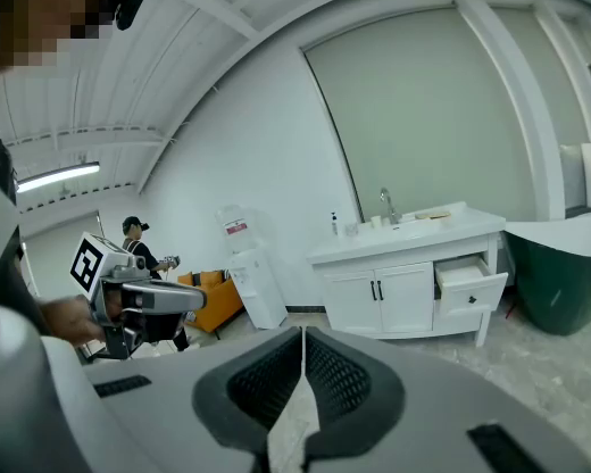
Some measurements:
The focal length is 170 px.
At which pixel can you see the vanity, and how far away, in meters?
407,249, 0.71m
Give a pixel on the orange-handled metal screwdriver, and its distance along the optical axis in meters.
no orange-handled metal screwdriver in this image
